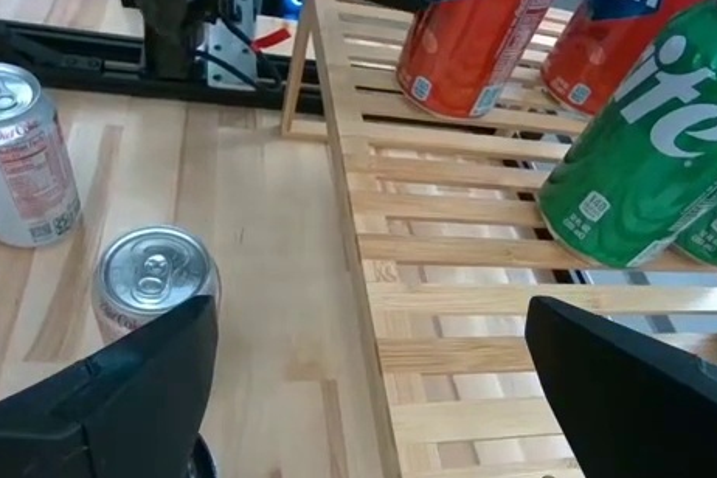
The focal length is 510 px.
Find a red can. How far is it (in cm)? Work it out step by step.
Position in the image: (471, 33)
Opposite edges: (434, 3), (523, 47)
Span in pixels = √((523 − 434)² + (47 − 3)²) = 99 px
Real span ≈ 5.1 cm
Distance from the camera = focal length × real span ÷ span in pixels = 510 × 5.1 ÷ 99 = 26.3 cm
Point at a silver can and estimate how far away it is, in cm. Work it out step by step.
Position in the image: (157, 269)
Opposite edges: (93, 297), (209, 253)
Span in pixels = √((209 − 93)² + (297 − 253)²) = 124 px
Real span ≈ 5.9 cm
Distance from the camera = focal length × real span ÷ span in pixels = 510 × 5.9 ÷ 124 = 24.3 cm
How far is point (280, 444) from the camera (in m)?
0.33
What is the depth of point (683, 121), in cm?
19.0
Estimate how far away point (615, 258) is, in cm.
24.2
